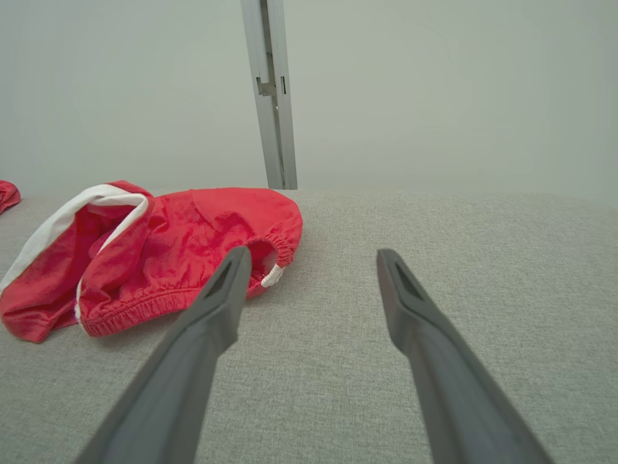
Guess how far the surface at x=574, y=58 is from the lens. 587 mm
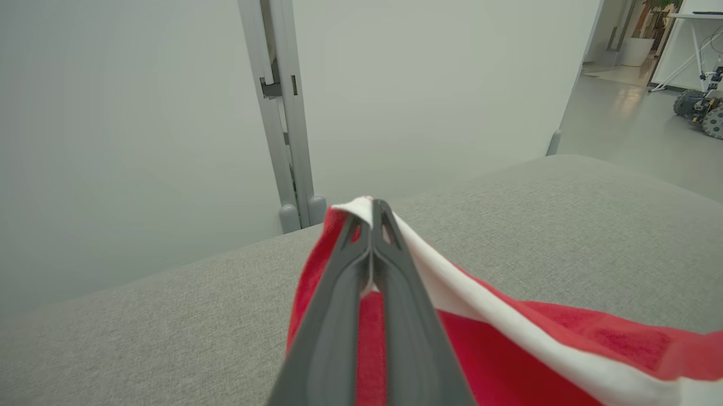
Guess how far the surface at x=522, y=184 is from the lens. 415 mm
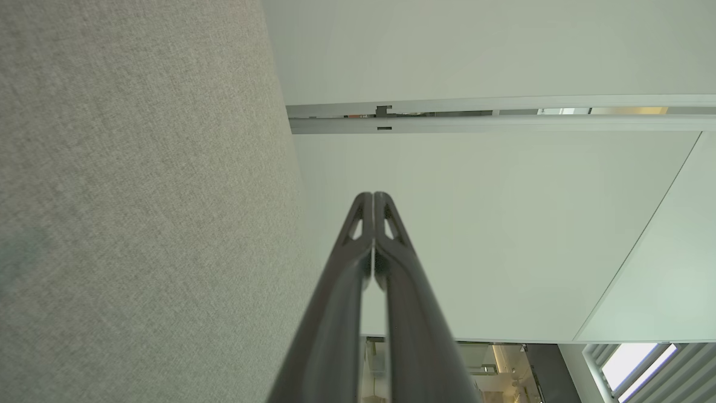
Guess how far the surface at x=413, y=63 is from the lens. 597 mm
